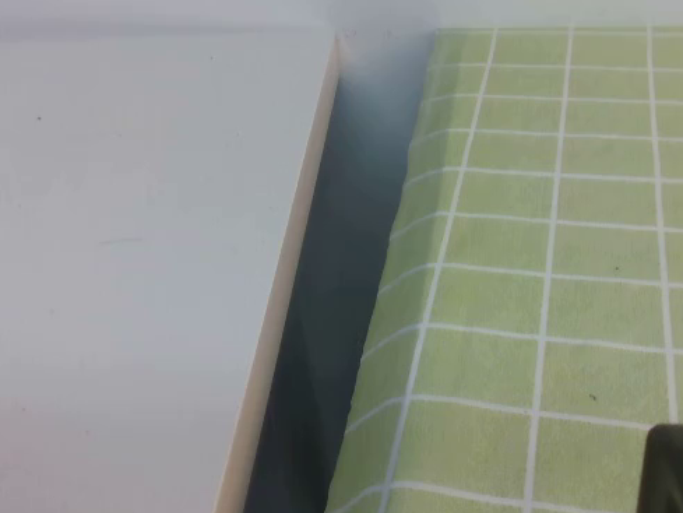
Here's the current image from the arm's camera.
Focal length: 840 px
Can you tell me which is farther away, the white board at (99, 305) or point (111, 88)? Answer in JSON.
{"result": "point (111, 88)"}
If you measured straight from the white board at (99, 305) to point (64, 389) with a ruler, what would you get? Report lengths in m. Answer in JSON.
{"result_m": 0.051}
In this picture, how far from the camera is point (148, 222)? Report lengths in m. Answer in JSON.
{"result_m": 0.439}
